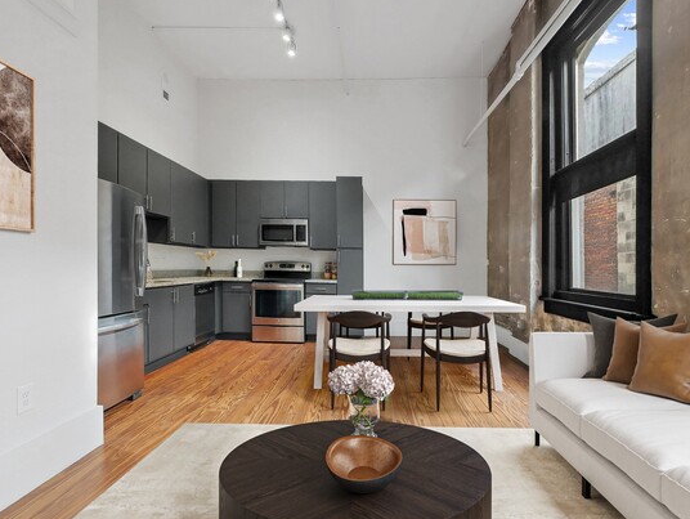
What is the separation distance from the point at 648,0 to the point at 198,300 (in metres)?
5.08

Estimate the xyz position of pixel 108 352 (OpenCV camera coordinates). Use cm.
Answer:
(-170, 67, 301)

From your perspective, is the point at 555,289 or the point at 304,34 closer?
the point at 555,289

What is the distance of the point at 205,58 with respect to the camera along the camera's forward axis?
18.4 ft

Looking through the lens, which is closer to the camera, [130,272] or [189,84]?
[130,272]

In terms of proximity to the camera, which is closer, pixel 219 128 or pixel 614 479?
pixel 614 479

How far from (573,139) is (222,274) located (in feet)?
15.8

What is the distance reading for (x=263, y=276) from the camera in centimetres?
624

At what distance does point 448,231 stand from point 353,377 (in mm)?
4935

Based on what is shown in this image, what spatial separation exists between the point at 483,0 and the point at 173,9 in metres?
3.24

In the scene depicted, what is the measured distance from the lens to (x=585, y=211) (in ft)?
12.6

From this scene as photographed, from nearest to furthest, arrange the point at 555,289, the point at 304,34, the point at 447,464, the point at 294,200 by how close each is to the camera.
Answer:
the point at 447,464, the point at 555,289, the point at 304,34, the point at 294,200

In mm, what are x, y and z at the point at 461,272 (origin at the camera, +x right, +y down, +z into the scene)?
(1715, 192, 6145)

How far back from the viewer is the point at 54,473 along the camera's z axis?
7.09ft

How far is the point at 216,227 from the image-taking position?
6.02 meters

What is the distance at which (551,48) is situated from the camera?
4194 mm

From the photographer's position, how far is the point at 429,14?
4556mm

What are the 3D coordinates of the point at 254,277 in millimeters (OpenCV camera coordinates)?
(-1362, 273, 6265)

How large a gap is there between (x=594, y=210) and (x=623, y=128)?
0.75m

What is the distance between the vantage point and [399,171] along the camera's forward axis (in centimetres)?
621

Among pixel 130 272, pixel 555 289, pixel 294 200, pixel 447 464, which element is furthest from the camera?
pixel 294 200

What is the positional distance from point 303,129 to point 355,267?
221 centimetres

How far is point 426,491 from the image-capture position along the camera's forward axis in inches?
53.0
